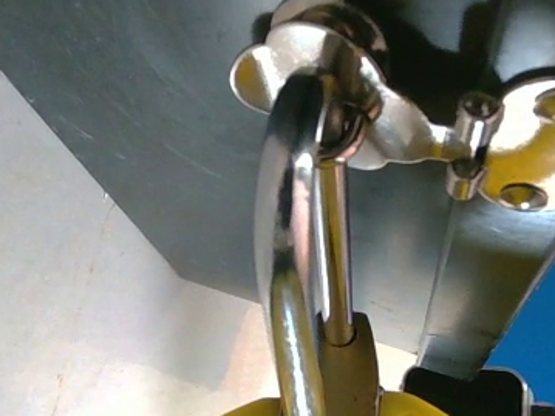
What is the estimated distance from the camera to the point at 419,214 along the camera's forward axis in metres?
0.09

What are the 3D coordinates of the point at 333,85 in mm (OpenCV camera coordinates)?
(6, -12, 60)

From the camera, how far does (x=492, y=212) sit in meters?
0.09

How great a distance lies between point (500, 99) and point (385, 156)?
1.6 cm

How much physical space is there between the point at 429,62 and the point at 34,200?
79 millimetres

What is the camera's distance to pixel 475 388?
0.20 meters

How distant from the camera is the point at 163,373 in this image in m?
0.19

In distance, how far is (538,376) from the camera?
1.907ft

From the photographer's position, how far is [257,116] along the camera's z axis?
3.19 inches

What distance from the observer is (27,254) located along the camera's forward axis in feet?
0.37

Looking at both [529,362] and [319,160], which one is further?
[529,362]

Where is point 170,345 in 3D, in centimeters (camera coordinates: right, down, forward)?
(-3.2, 4.1, 18.5)

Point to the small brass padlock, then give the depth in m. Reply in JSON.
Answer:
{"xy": [367, 412], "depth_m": 0.078}

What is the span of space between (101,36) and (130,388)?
116mm

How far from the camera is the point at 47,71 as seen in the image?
0.299 ft

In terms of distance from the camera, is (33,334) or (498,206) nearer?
(498,206)

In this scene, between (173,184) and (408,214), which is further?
(173,184)

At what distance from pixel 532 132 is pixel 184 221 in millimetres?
86

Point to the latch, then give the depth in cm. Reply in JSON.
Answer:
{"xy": [441, 132], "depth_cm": 6.6}
